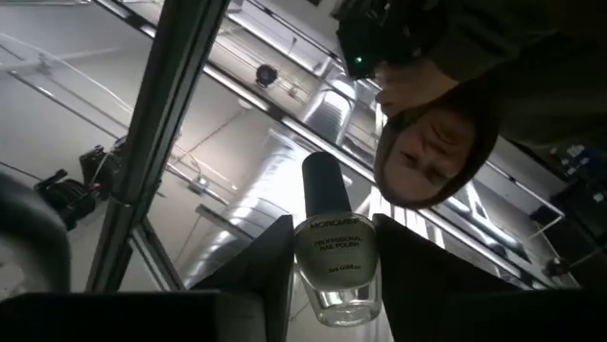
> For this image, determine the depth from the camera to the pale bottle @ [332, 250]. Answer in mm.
89
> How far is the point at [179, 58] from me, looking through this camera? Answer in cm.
25.0
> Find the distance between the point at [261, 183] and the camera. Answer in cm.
237.9
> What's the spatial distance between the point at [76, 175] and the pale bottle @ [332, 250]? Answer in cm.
205.9
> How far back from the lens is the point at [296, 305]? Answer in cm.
185.6
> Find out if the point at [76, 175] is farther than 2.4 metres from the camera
No.
